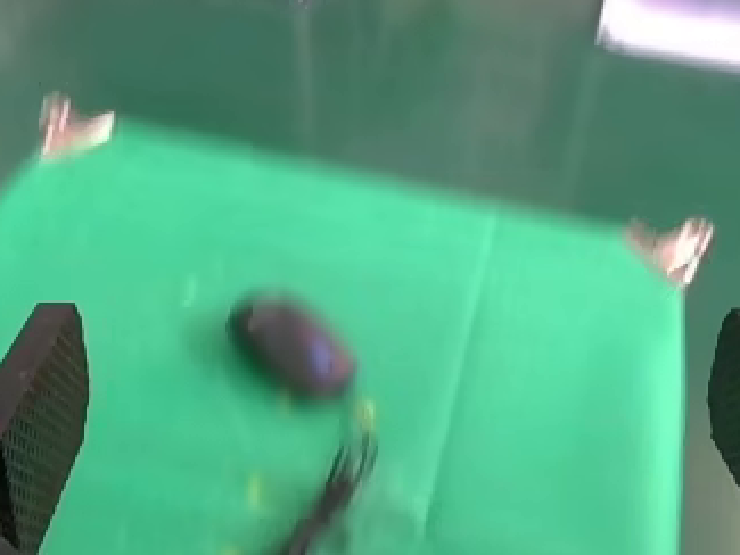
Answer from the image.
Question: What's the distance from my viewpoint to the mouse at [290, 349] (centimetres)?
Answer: 68.8

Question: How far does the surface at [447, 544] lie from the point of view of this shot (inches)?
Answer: 24.1

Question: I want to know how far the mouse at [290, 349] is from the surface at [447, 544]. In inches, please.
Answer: 6.8

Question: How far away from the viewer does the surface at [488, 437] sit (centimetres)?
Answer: 67.5

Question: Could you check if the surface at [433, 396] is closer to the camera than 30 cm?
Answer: nope

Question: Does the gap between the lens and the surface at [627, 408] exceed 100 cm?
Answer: nope

